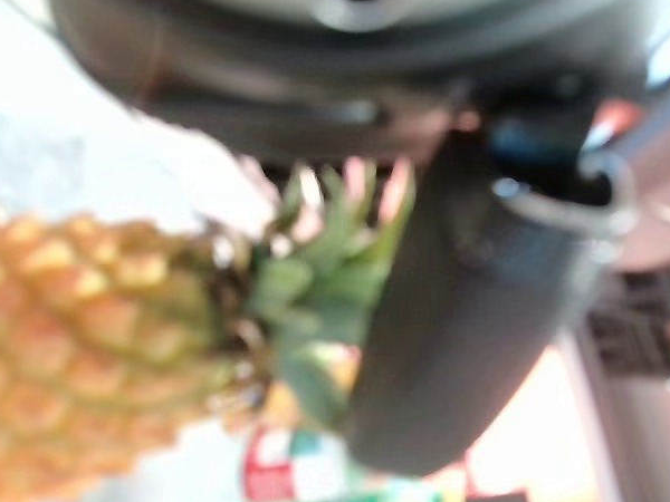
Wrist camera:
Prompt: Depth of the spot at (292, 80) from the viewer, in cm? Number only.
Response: 5.0

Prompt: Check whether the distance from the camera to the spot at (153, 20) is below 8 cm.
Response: Yep

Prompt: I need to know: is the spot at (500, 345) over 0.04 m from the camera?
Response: Yep

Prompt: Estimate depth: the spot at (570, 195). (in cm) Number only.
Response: 5.7

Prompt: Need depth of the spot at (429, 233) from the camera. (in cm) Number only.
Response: 6.3

